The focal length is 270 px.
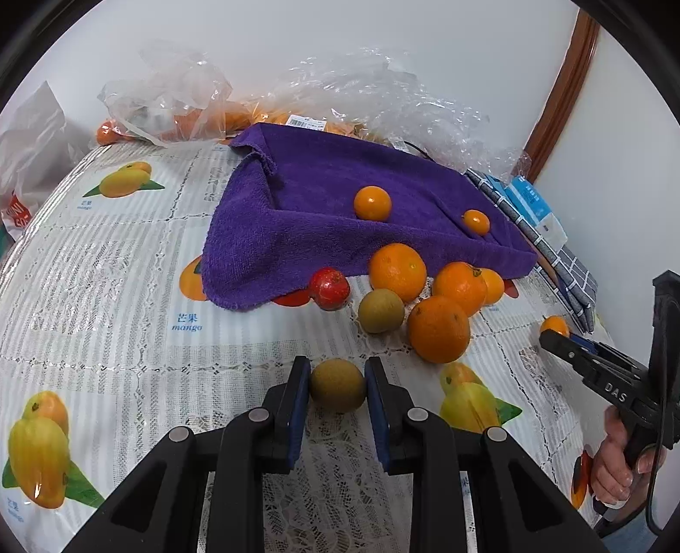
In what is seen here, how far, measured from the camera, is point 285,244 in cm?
14.7

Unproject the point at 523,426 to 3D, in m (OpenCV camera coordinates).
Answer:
(0.131, 0.103, 0.133)

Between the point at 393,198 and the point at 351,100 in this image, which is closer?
the point at 393,198

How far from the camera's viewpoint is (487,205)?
0.35 metres

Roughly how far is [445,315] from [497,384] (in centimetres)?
7.8

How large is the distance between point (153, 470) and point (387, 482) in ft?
0.32

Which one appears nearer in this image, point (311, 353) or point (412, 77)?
point (311, 353)

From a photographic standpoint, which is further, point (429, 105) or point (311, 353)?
point (429, 105)

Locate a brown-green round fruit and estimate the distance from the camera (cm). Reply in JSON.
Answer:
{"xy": [337, 385], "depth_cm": 10.4}

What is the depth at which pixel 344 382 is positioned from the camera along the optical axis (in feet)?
0.34

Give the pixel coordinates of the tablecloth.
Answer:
[104,300]

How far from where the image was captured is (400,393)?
88mm

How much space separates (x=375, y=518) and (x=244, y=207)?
0.17m

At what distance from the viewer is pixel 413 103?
0.42m

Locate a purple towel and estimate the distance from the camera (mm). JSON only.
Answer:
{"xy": [341, 204], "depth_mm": 240}

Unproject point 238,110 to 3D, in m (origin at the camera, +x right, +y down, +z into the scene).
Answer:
(-0.152, -0.258, 0.329)

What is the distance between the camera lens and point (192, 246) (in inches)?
6.30

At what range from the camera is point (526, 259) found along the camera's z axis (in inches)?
10.11

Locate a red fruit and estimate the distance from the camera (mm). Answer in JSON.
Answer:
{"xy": [329, 289], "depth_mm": 148}

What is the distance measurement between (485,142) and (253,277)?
26.82 inches

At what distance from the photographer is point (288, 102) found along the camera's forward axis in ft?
1.15
